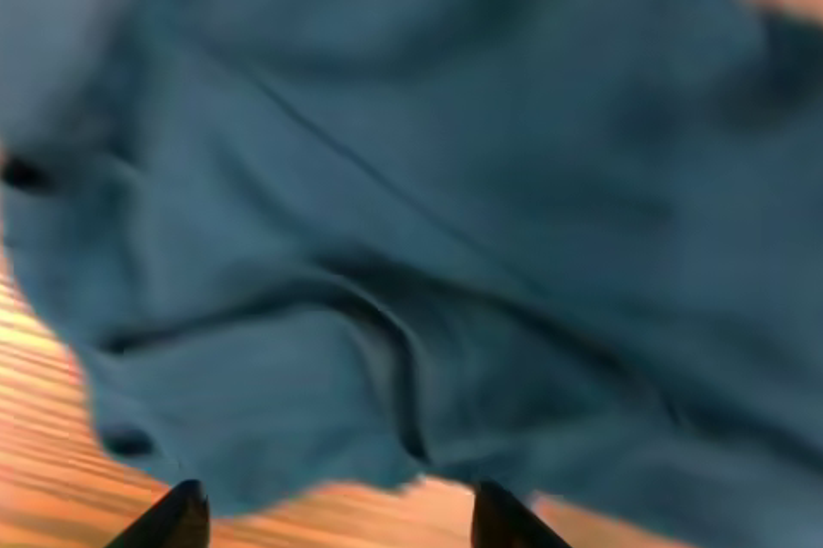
gap between jaw tips and the blue garment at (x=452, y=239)? (in mm) Roughly is fine.

132

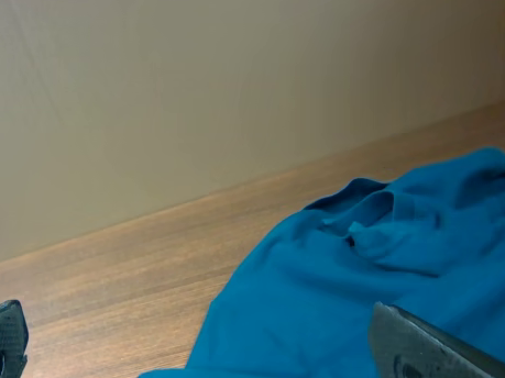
gap between jaw tips and the blue cloth at (x=432, y=243)? (in mm) Roughly is fine.

293

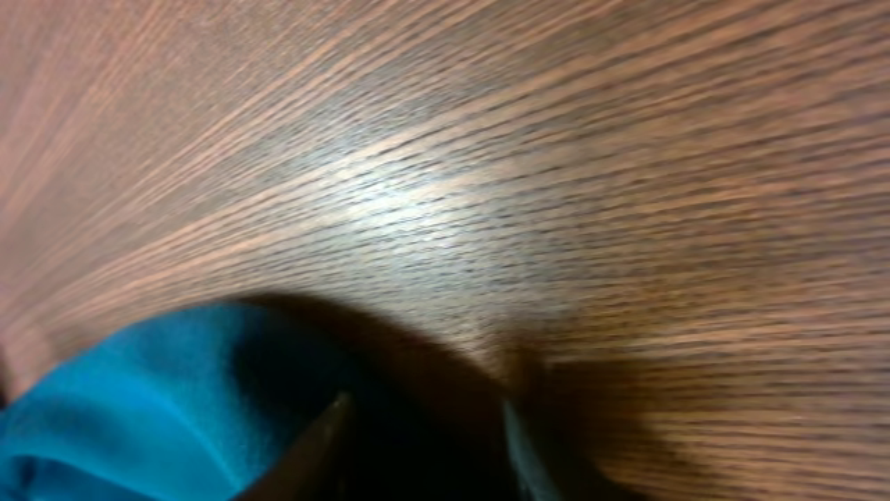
gap between jaw tips and the blue cloth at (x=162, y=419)? (in mm) Roughly is fine.

95

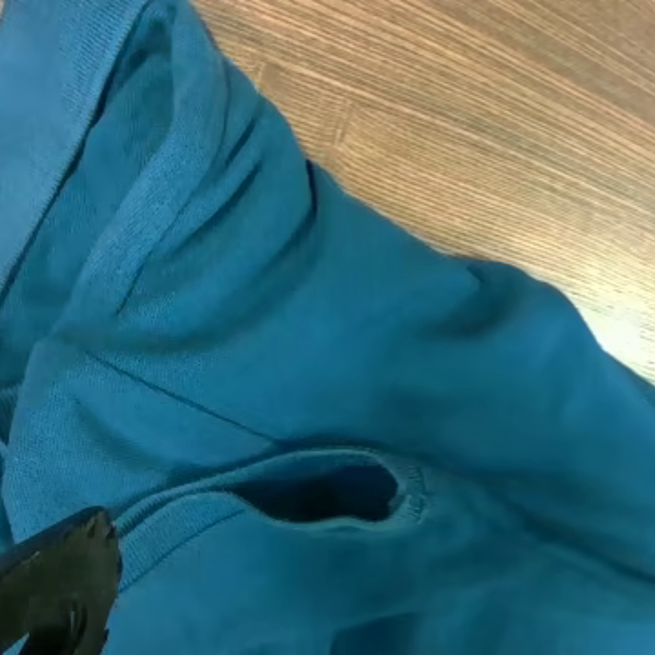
gap between jaw tips and the blue garment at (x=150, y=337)? (in mm) Roughly is fine.

131

